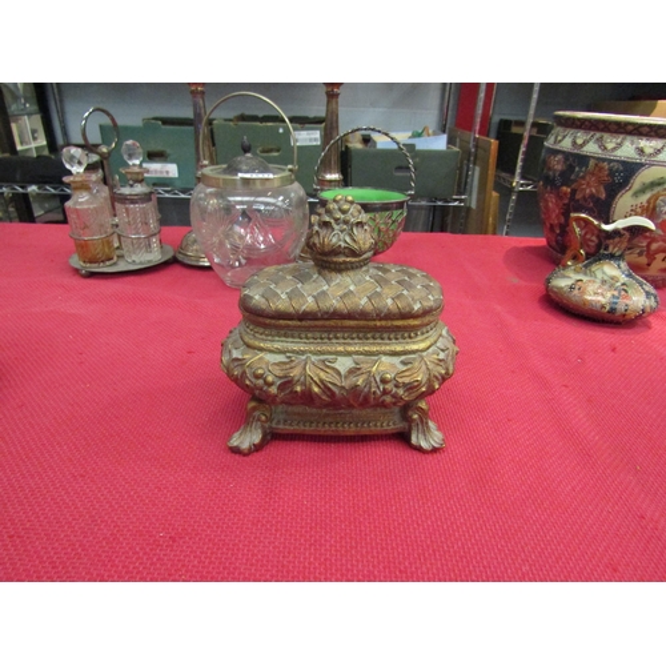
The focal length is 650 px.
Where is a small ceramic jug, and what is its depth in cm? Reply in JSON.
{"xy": [602, 275], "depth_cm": 68.2}
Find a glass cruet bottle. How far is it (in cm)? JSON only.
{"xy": [88, 213], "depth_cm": 73.7}
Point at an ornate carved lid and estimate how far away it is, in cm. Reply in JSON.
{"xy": [341, 279], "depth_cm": 46.8}
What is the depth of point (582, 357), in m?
0.63
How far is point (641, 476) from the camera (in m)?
0.50
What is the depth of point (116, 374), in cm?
58.5
